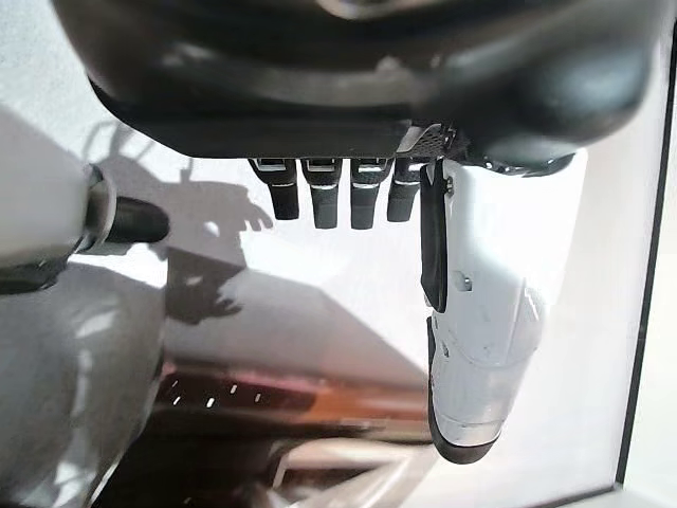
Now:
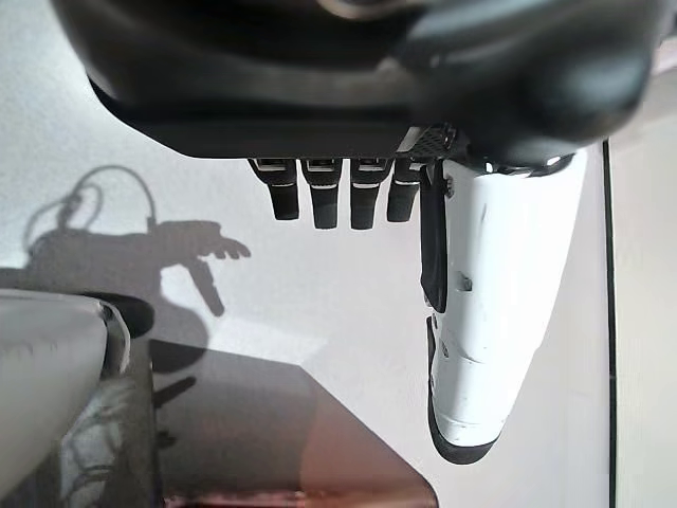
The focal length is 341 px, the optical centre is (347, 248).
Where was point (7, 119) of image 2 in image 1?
out of view
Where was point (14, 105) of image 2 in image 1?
out of view
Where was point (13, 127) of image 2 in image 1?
out of view
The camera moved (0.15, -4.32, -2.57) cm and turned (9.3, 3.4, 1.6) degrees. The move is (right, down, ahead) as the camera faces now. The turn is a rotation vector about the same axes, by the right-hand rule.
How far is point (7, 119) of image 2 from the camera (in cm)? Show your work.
Match in image 1: out of view, so can't triangulate
Depth ~ 46.7 cm
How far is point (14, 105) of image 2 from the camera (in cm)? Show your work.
Match in image 1: out of view, so can't triangulate
Depth ~ 47.1 cm
